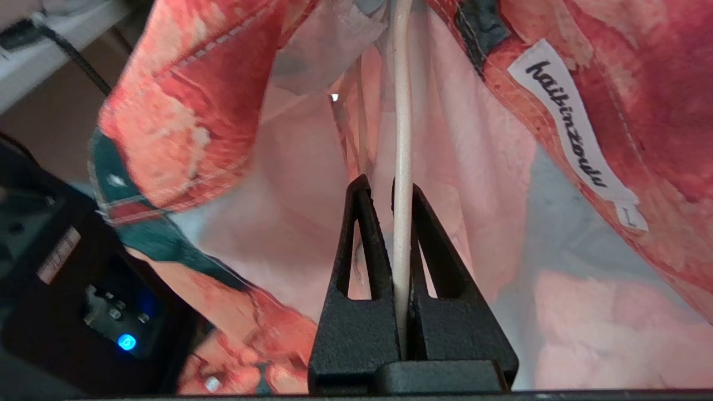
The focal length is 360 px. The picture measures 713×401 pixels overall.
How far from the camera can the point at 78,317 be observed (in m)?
0.27

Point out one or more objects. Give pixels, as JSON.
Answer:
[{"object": "cream wire hanger", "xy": [403, 128]}]
